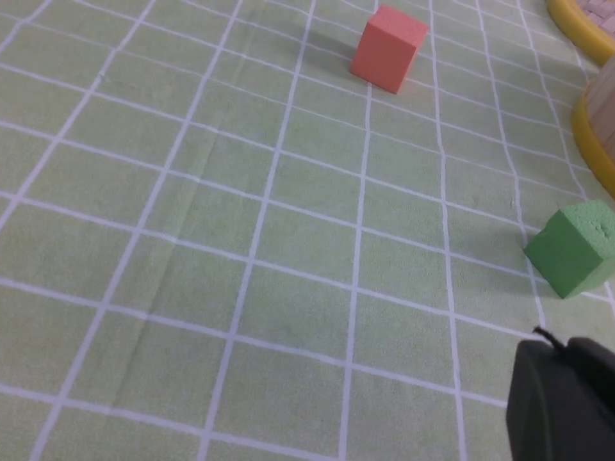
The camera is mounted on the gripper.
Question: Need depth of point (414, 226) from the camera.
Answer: 29.9 centimeters.

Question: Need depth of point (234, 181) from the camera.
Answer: 28.4 centimeters.

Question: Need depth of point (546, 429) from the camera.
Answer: 8.7 centimeters.

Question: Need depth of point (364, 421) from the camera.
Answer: 21.6 centimeters.

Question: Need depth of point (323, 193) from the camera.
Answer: 29.7 centimeters.

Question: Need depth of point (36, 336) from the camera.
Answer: 20.5 centimeters.

